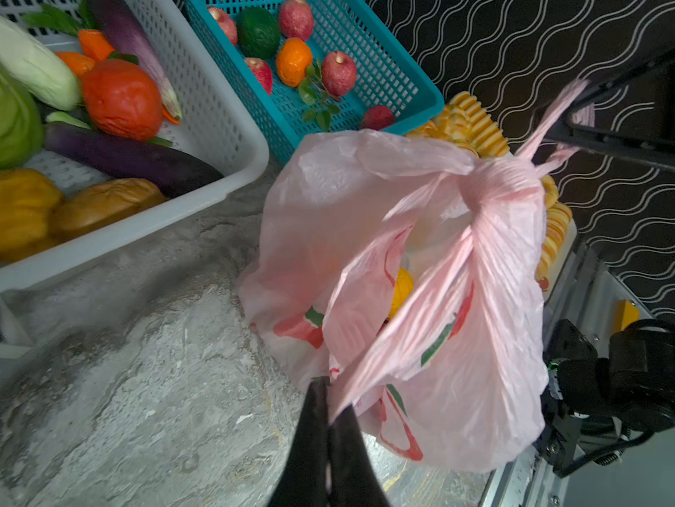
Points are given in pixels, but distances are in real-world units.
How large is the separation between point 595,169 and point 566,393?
0.366m

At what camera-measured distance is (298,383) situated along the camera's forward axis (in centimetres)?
28.4

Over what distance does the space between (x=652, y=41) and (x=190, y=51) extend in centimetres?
59.6

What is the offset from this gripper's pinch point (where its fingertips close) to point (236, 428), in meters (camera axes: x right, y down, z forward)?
(-0.093, 0.108, 0.177)

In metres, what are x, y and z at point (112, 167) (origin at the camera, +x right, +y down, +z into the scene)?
(-0.227, -0.081, 0.276)

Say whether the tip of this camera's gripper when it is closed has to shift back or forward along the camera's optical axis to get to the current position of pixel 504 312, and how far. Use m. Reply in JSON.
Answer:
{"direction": "forward", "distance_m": 0.023}

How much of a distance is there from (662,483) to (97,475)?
680 mm

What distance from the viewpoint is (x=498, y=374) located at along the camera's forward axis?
0.414 ft

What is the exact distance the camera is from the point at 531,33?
1.505 ft

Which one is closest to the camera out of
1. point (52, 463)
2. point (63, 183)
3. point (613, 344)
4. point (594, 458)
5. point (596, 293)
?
point (52, 463)

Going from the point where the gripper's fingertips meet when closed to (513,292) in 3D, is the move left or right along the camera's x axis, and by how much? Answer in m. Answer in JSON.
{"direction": "right", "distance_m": 0.075}

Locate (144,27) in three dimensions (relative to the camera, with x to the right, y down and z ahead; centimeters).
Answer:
(-23.5, -25.7, 32.4)

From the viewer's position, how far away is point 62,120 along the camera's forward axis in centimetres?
28.0

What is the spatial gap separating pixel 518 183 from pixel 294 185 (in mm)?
124

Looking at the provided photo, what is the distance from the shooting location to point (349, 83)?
0.447 meters

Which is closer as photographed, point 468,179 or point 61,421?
point 468,179

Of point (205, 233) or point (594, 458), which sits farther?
point (594, 458)

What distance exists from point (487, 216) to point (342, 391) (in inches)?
3.14

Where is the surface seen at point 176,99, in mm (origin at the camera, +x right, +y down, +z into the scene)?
(-193, -171, 325)

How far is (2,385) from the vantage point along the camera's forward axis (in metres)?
0.227

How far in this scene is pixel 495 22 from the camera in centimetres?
48.4

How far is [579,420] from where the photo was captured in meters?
0.393

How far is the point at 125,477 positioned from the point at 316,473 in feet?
0.885

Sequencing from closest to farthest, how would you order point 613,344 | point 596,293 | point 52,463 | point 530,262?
1. point 530,262
2. point 52,463
3. point 613,344
4. point 596,293

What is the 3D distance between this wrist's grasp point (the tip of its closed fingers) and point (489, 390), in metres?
0.078

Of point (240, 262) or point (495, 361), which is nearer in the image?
point (495, 361)

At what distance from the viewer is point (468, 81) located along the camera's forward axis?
0.563 meters
